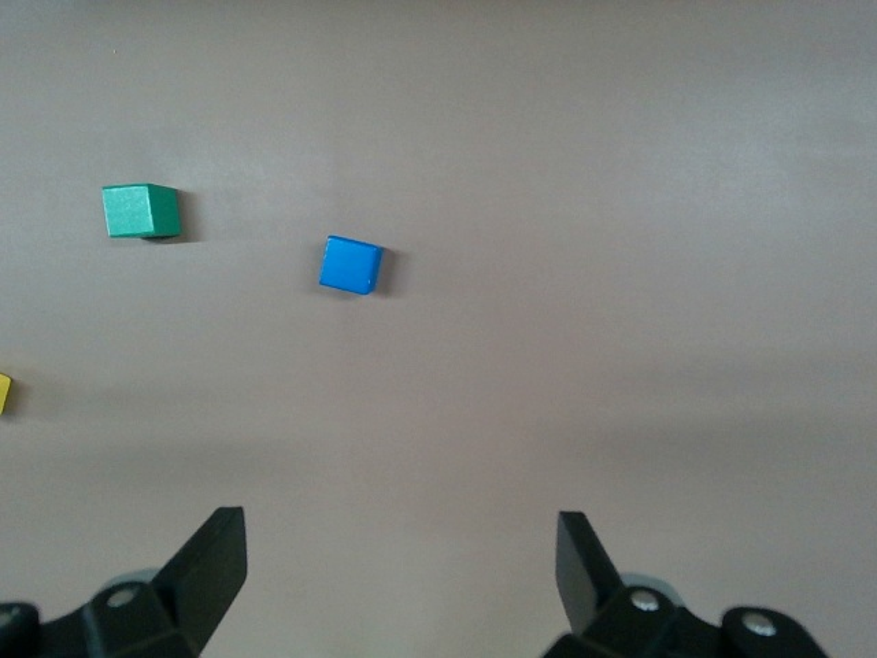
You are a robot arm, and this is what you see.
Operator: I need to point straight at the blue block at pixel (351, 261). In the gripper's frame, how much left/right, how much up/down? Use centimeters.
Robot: Left 7.4 cm / up 8.6 cm
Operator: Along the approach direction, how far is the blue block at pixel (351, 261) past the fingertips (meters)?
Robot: 0.367 m
